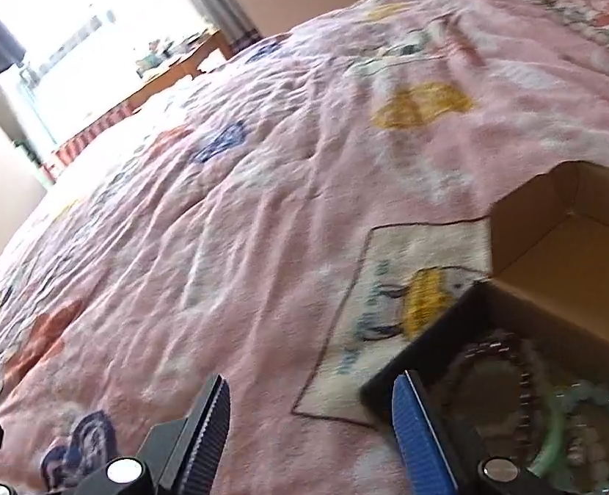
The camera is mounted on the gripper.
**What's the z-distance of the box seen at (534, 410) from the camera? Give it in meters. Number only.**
0.191

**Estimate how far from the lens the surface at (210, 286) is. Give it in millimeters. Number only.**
437

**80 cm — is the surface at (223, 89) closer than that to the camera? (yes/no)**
no

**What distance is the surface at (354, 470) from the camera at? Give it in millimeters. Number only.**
226

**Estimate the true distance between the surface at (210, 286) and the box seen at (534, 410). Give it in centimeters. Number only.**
32.3

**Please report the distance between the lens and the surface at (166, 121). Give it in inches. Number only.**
42.6

